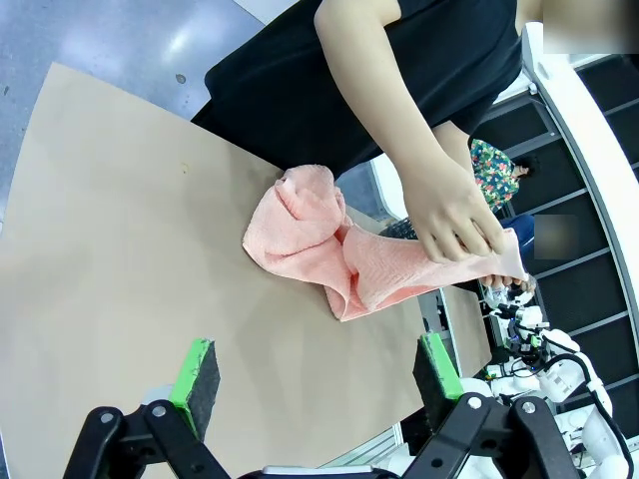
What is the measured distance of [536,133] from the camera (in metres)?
3.380

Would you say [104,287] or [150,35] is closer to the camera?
[104,287]

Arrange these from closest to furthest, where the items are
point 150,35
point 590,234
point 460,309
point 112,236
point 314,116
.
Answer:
point 112,236 < point 314,116 < point 150,35 < point 460,309 < point 590,234

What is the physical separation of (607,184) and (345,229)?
351.7 centimetres

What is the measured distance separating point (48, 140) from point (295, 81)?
0.424 meters

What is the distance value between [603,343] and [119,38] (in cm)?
466.1

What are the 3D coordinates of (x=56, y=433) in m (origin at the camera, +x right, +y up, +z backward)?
(-0.257, -0.184, -0.253)

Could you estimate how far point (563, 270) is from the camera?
3.122m

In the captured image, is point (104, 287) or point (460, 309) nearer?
point (104, 287)

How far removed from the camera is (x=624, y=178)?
8.748 ft

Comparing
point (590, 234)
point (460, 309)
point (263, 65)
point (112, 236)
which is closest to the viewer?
point (112, 236)

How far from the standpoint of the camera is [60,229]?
0.334 meters

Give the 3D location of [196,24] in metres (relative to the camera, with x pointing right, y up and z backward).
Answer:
(-0.883, 1.593, -2.167)

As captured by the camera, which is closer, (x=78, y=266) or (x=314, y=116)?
(x=78, y=266)

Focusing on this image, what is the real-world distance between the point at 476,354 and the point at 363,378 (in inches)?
72.31

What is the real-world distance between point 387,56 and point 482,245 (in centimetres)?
28.0

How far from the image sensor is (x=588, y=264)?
295.8 centimetres

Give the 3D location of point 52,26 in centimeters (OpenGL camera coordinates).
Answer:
(-129.7, 106.8, -117.2)

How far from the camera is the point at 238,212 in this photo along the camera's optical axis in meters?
0.605

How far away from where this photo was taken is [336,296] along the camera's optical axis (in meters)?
0.729

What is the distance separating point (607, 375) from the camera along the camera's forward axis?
266.4cm

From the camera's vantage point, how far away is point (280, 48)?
0.574m

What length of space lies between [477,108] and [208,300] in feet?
2.290
